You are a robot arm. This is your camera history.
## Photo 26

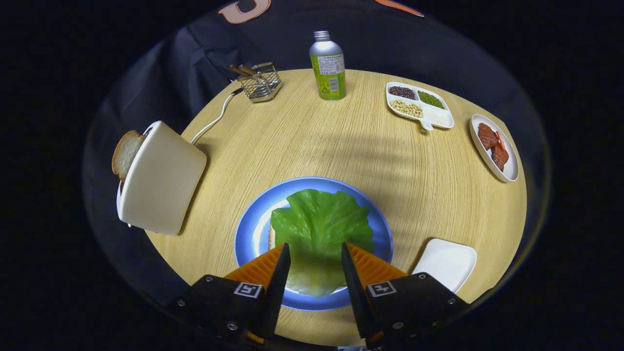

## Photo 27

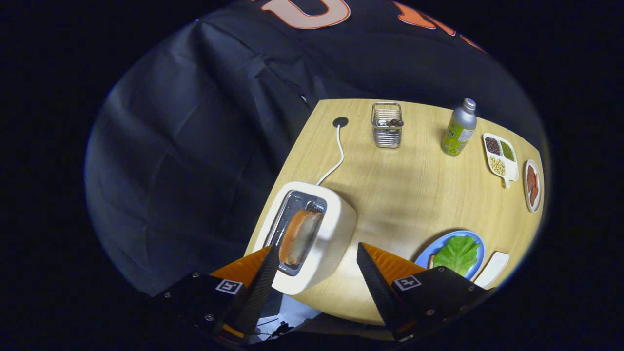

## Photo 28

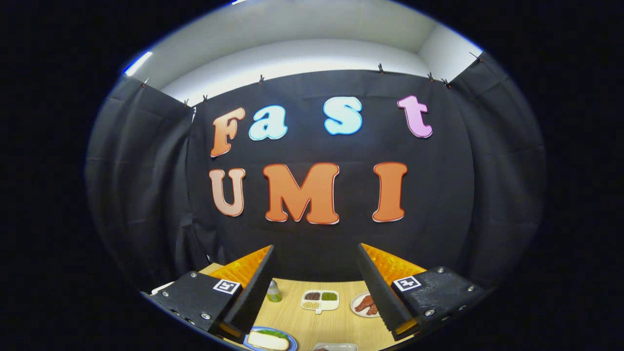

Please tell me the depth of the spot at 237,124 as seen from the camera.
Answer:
Around 31.9 inches.
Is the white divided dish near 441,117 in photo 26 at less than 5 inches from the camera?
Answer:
No.
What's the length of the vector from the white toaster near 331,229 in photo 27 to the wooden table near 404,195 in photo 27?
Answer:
I get 9.1 inches.
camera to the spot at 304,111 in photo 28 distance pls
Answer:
28.2 inches from the camera.
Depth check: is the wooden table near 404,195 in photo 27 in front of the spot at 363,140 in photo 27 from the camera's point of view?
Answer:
Yes.
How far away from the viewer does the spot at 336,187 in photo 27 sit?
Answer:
Looks like 17.2 inches.
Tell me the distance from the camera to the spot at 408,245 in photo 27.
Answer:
Roughly 11.5 inches from the viewpoint.
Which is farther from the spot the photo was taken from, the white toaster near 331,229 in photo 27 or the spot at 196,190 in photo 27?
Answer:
The spot at 196,190 in photo 27 is the more distant one.
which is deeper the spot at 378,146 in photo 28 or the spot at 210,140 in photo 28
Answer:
The spot at 210,140 in photo 28.
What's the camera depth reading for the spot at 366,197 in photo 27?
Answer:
15.3 inches from the camera.
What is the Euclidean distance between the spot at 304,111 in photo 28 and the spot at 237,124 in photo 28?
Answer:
Straight line: 16.6 inches.
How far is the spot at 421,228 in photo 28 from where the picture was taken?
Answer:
The spot at 421,228 in photo 28 sits about 25.1 inches away.
